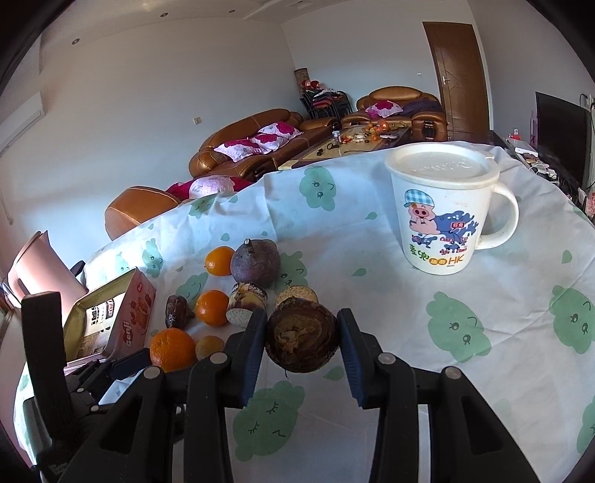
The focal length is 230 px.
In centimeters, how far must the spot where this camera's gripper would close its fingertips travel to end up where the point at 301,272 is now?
10.5

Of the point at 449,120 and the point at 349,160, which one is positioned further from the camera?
the point at 449,120

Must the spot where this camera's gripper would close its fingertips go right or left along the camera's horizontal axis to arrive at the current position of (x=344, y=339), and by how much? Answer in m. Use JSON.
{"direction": "right", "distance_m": 0.019}

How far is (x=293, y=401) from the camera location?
0.438 ft

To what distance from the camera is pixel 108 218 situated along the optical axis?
1.20 m

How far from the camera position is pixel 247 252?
0.21 metres

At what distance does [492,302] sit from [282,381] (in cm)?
18.0

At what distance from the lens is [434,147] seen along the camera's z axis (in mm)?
171

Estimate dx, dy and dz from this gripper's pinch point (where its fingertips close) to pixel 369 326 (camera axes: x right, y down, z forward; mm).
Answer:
(52, 18, 36)

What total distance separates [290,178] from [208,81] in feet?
10.54

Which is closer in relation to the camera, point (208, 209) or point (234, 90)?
point (208, 209)

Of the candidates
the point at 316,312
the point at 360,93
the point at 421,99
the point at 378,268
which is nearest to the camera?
the point at 316,312

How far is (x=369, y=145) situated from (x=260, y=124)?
1895 mm

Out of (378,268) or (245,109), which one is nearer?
(378,268)

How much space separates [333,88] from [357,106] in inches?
29.67

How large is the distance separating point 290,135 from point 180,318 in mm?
2964

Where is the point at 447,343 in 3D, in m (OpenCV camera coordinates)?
(0.107, 0.064, 0.131)

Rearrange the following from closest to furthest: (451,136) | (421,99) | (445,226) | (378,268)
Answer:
(445,226), (378,268), (421,99), (451,136)

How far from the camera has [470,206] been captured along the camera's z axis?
0.12 meters

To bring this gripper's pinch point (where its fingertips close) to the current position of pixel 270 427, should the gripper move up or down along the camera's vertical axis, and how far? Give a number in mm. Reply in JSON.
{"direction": "down", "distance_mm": 78}

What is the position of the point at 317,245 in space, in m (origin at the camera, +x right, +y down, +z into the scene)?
(0.020, -0.012, 0.259)

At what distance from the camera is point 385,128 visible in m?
1.66

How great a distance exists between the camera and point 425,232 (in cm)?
15.7

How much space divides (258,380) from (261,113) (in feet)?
11.44

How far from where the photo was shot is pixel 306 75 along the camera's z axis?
3.40 meters

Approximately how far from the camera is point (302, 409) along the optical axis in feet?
0.41

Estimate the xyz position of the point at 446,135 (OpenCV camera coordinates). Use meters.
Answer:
(1.960, -1.608, 2.276)
